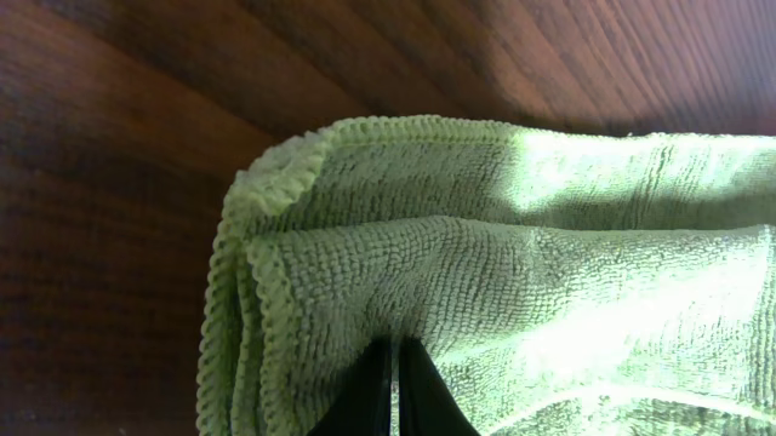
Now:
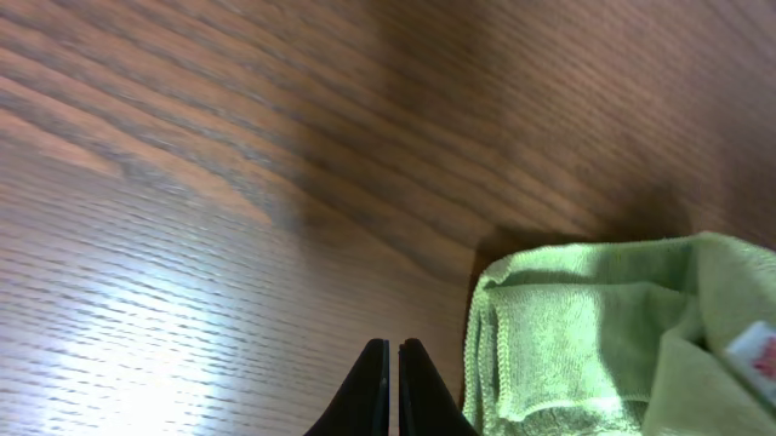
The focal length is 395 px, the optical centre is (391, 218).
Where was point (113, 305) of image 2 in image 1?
out of view
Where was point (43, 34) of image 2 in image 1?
out of view
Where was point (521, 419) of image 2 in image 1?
out of view
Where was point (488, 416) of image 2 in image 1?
out of view
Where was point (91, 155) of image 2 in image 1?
out of view
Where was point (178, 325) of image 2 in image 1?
out of view
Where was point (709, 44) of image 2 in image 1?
out of view
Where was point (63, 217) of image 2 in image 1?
out of view
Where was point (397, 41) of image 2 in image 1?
out of view
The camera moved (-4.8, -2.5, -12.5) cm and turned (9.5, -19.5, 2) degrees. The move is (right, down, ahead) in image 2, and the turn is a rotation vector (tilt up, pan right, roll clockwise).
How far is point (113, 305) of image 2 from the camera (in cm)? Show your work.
In image 1: out of view, so can't triangulate
Depth ≈ 15.3 cm
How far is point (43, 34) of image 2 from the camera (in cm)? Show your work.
In image 1: out of view, so can't triangulate
Depth ≈ 14.0 cm
